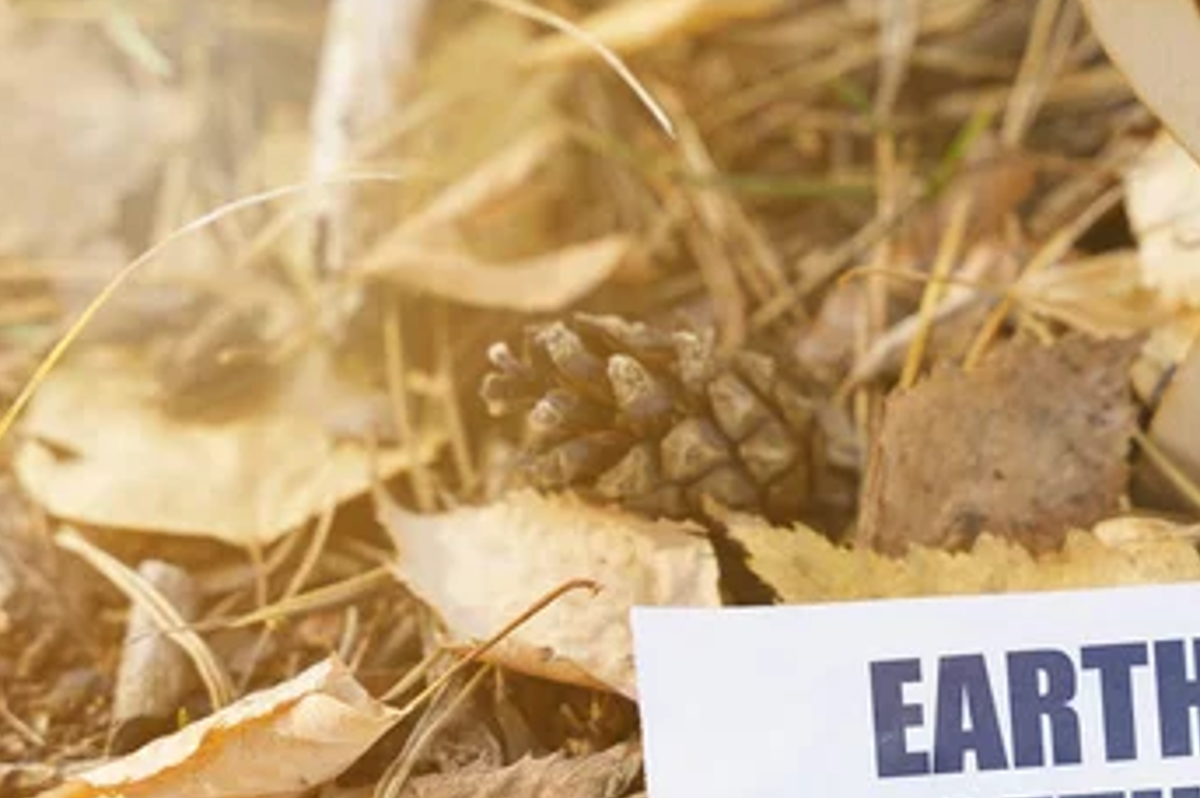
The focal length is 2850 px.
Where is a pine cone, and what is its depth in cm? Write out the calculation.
Location: (659, 418)
Opposite edges: (484, 379), (820, 456)
Span in the image = sqrt((820 - 484)^2 + (456 - 379)^2) = 345 px
Real span ≈ 4.3 cm
Distance = focal length * real span / span in the image = 2850 * 4.3 / 345 = 35.5 cm
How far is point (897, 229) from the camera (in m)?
0.412
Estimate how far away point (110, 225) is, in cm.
42.0
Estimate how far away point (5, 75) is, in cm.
42.7
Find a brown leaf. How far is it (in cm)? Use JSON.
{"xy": [970, 568], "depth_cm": 34.1}
